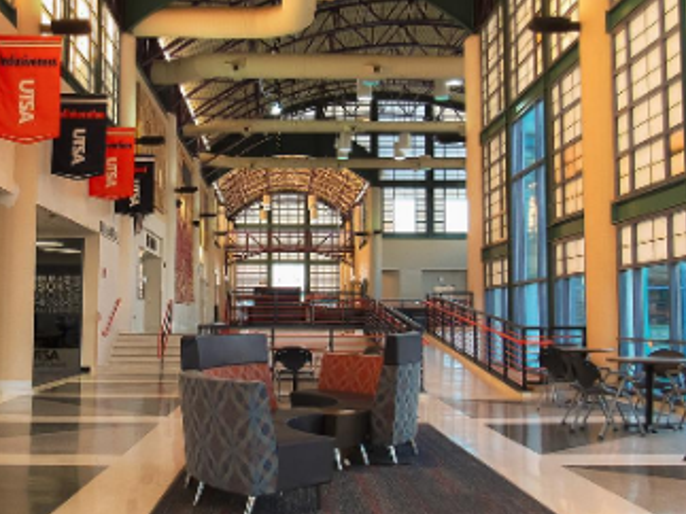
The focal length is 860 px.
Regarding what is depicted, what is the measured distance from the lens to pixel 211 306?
3849cm

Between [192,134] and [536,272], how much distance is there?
43.1ft

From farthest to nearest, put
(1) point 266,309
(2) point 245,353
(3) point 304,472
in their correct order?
1. (1) point 266,309
2. (2) point 245,353
3. (3) point 304,472

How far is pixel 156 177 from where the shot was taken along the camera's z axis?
20.6m

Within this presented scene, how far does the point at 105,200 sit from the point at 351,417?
1199cm

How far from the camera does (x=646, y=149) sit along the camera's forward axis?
11.7 m

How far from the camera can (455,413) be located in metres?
9.79

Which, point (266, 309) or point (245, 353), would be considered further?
point (266, 309)

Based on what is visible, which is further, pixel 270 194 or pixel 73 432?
pixel 270 194

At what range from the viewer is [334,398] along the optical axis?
23.6 feet

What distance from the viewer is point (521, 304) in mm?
17426

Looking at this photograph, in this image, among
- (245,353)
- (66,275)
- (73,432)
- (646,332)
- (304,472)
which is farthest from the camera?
(66,275)

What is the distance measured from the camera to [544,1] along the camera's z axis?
15.6m

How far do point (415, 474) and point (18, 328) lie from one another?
24.7 ft

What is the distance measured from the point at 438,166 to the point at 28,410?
76.3ft

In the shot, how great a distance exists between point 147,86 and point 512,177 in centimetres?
917

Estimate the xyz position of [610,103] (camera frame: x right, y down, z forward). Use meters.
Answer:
(3.87, -2.24, 12.65)

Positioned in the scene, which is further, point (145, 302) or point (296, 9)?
point (145, 302)

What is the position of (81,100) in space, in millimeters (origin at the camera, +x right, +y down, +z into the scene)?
(-3943, -2356, 12755)

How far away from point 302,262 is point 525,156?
1244 inches

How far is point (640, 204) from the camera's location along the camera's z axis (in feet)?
38.6

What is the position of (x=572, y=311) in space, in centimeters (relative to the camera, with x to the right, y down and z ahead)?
(384, 90, 1475)

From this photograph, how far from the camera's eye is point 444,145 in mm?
37453
